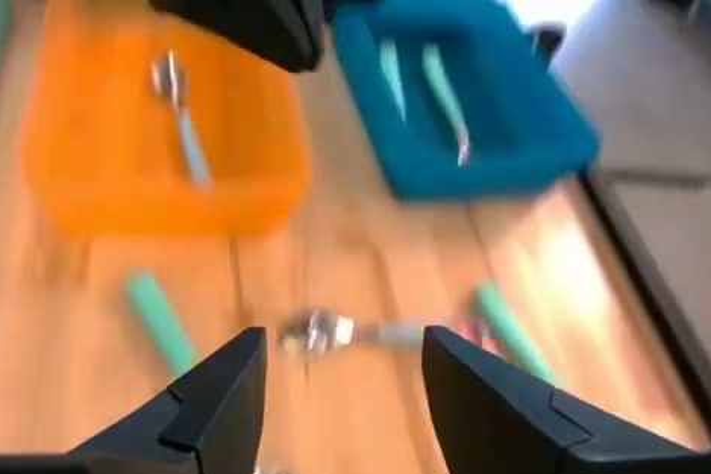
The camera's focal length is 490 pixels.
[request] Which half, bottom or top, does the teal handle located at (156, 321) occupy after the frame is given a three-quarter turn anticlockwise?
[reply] top
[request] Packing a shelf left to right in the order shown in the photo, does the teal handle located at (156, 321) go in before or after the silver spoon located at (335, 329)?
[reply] before
